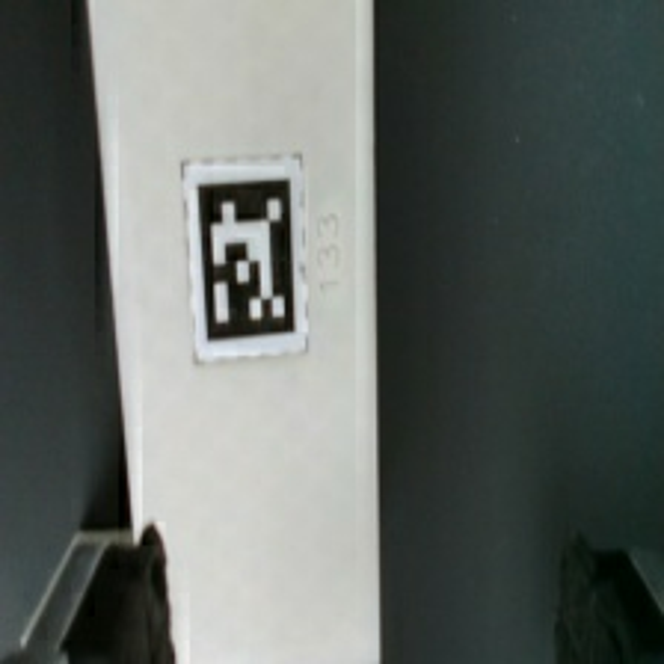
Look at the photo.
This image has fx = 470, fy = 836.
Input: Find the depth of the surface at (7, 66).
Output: Around 12.2 cm
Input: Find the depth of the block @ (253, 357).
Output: Around 10.7 cm
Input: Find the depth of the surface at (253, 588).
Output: Around 11.3 cm
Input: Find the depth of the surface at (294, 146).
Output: Around 10.2 cm
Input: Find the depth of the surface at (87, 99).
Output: Around 12.5 cm
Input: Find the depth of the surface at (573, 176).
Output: Around 14.0 cm
